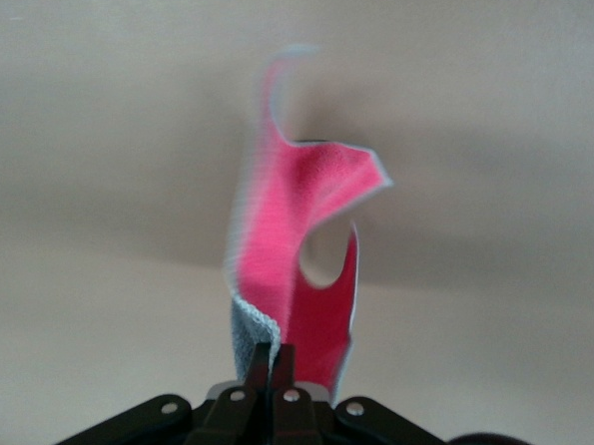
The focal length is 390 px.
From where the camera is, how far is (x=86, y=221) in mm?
383

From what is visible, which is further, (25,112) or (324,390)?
(25,112)

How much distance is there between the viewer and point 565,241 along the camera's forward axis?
0.366m

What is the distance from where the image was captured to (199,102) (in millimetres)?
334

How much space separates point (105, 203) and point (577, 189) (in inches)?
17.43

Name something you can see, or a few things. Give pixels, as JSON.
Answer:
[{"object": "towel", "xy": [299, 274]}]

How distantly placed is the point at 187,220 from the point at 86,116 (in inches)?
4.99

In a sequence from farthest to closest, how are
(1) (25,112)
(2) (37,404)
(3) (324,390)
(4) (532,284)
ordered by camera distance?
(2) (37,404)
(4) (532,284)
(1) (25,112)
(3) (324,390)

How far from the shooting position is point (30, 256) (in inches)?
15.80

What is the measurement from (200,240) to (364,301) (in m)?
0.180

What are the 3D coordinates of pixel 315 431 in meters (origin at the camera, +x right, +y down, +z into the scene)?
(0.005, 0.052, 0.095)

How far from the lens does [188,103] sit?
335mm

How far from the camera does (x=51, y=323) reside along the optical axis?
43.4 centimetres

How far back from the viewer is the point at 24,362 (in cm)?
45.8

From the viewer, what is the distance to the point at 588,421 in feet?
1.481

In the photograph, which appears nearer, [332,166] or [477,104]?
[332,166]

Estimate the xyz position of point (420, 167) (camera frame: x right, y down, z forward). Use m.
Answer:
(0.111, -0.050, 0.345)

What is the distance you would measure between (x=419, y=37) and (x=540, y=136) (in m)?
0.137
